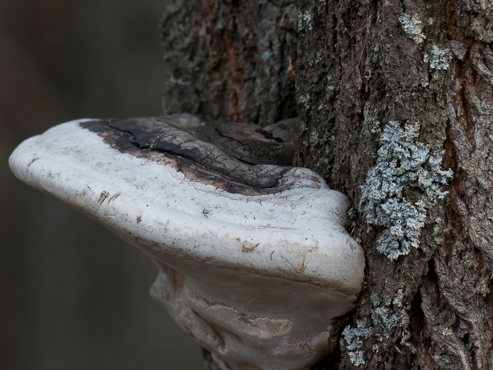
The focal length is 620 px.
* **the pale gray lichen at x=392, y=182 z-depth:** 25.5 cm
* **the pale gray lichen at x=392, y=182 width (real):** 3.4 cm
* **the pale gray lichen at x=392, y=182 actual length:** 5.6 cm
